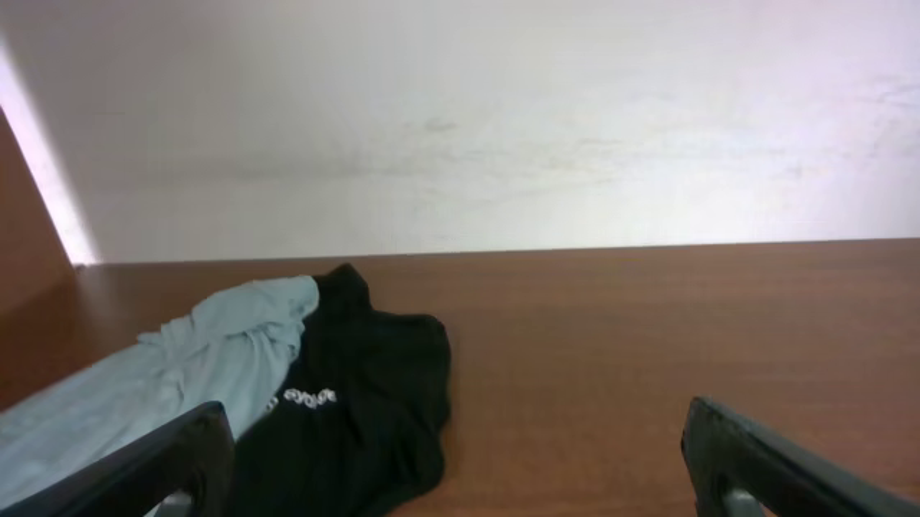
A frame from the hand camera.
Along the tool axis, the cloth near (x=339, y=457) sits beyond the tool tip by 14 cm.
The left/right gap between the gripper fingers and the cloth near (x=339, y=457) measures 8 cm left.
